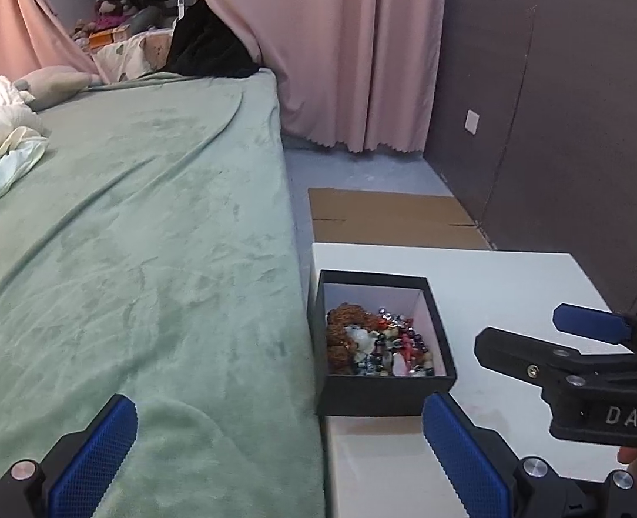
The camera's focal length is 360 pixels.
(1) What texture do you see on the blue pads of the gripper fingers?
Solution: A fine raised grid
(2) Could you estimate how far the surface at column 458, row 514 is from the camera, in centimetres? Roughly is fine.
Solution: 22 centimeters
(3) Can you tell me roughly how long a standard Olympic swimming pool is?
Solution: 50 metres
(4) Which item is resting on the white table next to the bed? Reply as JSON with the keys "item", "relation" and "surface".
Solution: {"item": "open black box", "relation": "on", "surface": "white table"}
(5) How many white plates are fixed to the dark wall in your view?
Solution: There is one white plate on the dark wall.
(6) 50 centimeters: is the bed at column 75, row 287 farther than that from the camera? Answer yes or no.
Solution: no
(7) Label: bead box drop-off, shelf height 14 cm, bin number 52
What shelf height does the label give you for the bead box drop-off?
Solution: 14 cm
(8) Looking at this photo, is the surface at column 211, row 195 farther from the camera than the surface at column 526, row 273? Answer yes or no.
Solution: yes
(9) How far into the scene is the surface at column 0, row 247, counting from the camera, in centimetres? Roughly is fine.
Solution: 40 centimeters
